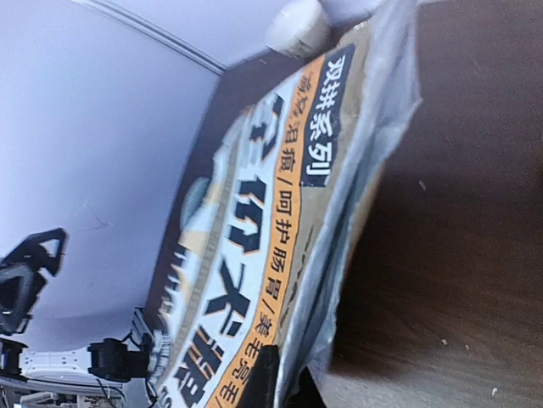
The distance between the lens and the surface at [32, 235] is 28.3 cm.
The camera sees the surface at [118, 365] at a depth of 45.0 cm.
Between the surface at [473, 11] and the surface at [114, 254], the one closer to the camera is the surface at [473, 11].
